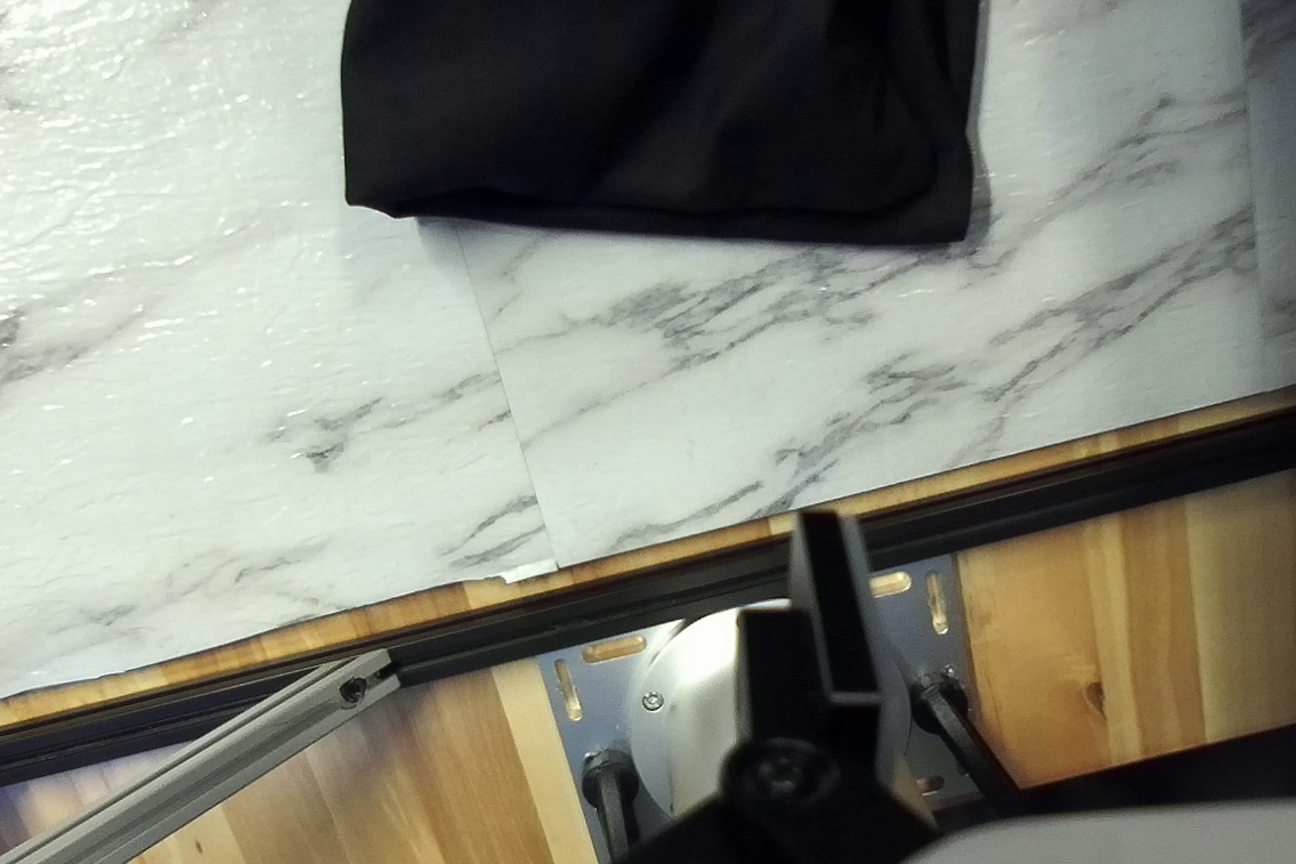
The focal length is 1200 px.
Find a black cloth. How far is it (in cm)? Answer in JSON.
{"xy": [657, 73], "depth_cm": 41.5}
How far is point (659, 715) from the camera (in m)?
0.536
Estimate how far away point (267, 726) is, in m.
0.466
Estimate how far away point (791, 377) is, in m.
0.486
